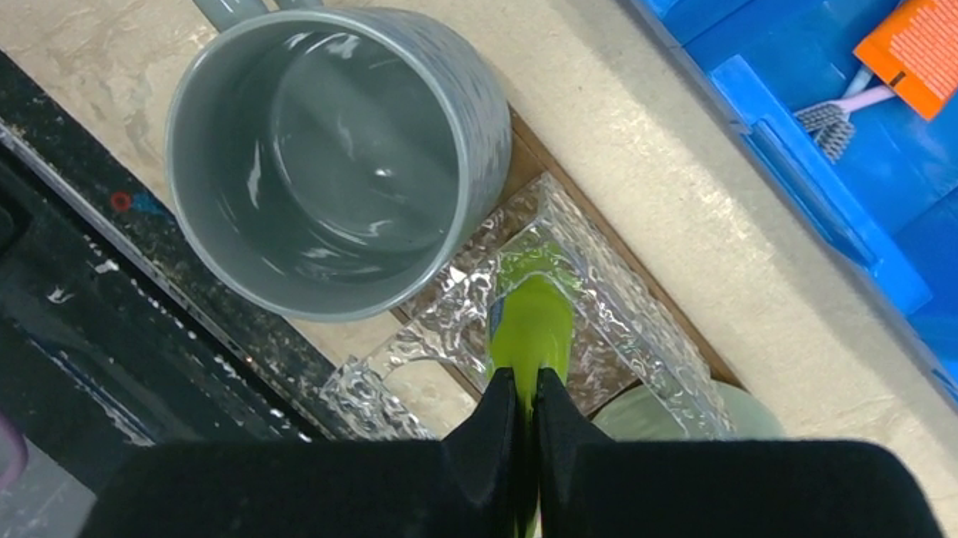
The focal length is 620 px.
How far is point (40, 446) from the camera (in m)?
0.323
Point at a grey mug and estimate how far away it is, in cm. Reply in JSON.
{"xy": [339, 121], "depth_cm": 24.8}
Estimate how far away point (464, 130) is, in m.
0.173
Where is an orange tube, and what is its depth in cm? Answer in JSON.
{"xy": [927, 44], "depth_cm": 25.1}
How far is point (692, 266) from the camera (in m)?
0.299
